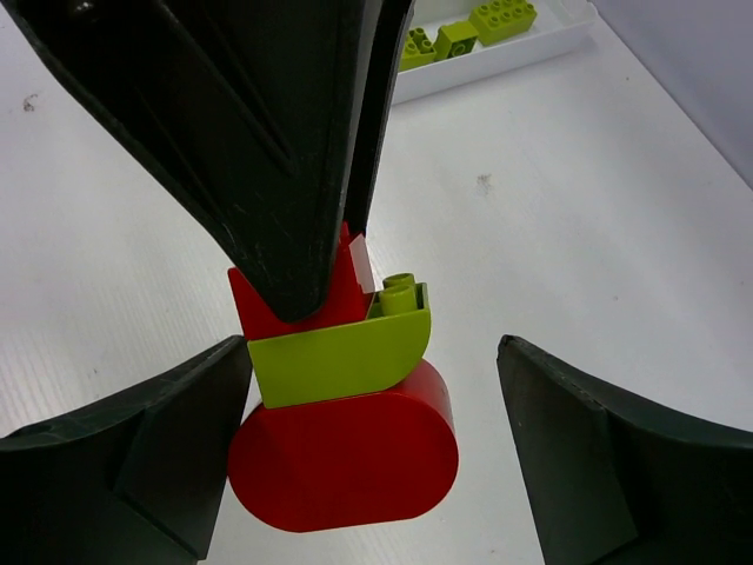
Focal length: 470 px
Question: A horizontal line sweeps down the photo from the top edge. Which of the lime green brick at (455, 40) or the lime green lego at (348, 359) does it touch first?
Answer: The lime green brick

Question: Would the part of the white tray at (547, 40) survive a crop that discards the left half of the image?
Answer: Yes

